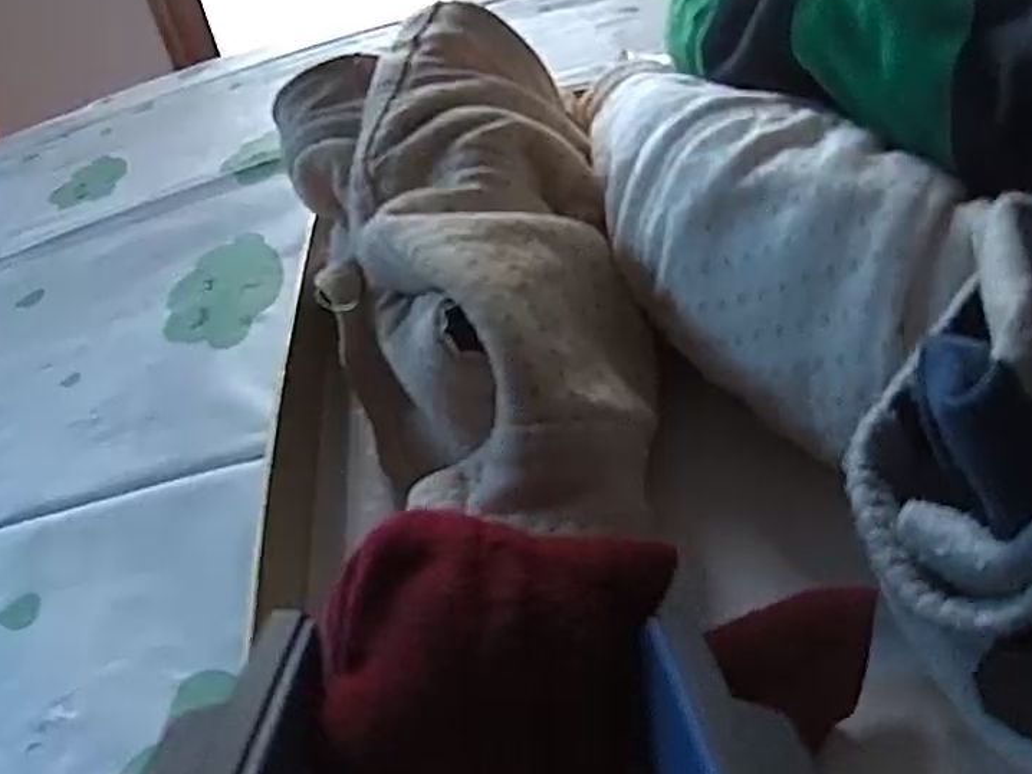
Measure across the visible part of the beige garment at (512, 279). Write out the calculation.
True size ≈ 5.2 cm
Opposite edges: (341, 338), (612, 245)
Size in pixels = √((612 − 341)² + (338 − 245)²) = 287 px
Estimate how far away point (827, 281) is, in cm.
11.8
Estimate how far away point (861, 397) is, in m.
0.119
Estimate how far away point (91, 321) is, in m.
0.246
